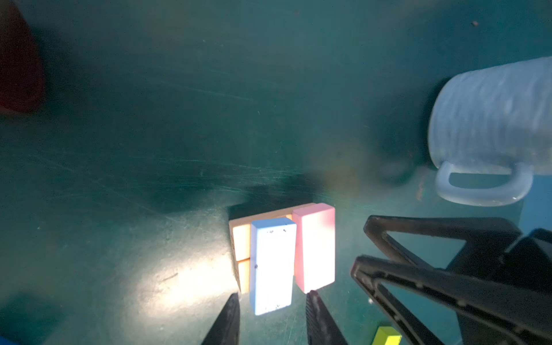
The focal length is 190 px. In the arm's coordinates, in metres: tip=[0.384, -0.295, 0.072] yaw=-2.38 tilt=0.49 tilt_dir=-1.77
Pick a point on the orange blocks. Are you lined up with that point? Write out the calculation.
Orange blocks: at (241, 247)
Going straight down, the gripper lands at: (243, 254)
Gap right in the image ~ -0.002 m
Gap up in the image ~ 0.004 m
Image right, in the arm's axes = (cos(yaw), sin(yaw)) = (cos(-2.38), sin(-2.38)) = (-0.724, -0.690)
Image up, in the arm's axes = (-sin(yaw), cos(yaw)) = (0.690, -0.724)
Move = gap right * image right + gap up * image up = -0.002 * (-0.724, -0.690) + 0.004 * (0.690, -0.724) = (0.004, -0.002) m
New position = tip + move = (0.384, -0.295) + (0.004, -0.002) = (0.388, -0.297) m
Length of the move = sqrt(0.004**2 + (-0.002)**2) = 0.004 m
Lined up (within 0.02 m)? 0.004 < 0.02, so yes
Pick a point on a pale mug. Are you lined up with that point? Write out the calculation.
Pale mug: at (490, 125)
Going straight down, the gripper lands at: (243, 254)
Gap right in the image ~ 0.212 m
Gap up in the image ~ 0.087 m
Image right, in the arm's axes = (cos(yaw), sin(yaw)) = (cos(-2.38), sin(-2.38)) = (-0.724, -0.690)
Image up, in the arm's axes = (-sin(yaw), cos(yaw)) = (0.690, -0.724)
Move = gap right * image right + gap up * image up = 0.212 * (-0.724, -0.690) + 0.087 * (0.690, -0.724) = (-0.093, -0.209) m
New position = tip + move = (0.384, -0.295) + (-0.093, -0.209) = (0.291, -0.504) m
Length of the move = sqrt((-0.093)**2 + (-0.209)**2) = 0.229 m
Lined up (within 0.02 m)? 0.229 >= 0.02, so no
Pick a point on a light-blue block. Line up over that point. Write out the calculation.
Light-blue block: at (270, 266)
Going straight down, the gripper lands at: (243, 254)
Gap right in the image ~ 0.014 m
Gap up in the image ~ -0.005 m
Image right, in the arm's axes = (cos(yaw), sin(yaw)) = (cos(-2.38), sin(-2.38)) = (-0.724, -0.690)
Image up, in the arm's axes = (-sin(yaw), cos(yaw)) = (0.690, -0.724)
Move = gap right * image right + gap up * image up = 0.014 * (-0.724, -0.690) + (-0.005) * (0.690, -0.724) = (-0.014, -0.006) m
New position = tip + move = (0.384, -0.295) + (-0.014, -0.006) = (0.370, -0.301) m
Length of the move = sqrt((-0.014)**2 + (-0.006)**2) = 0.015 m
Lined up already (within 0.02 m)? 0.015 < 0.02, so yes
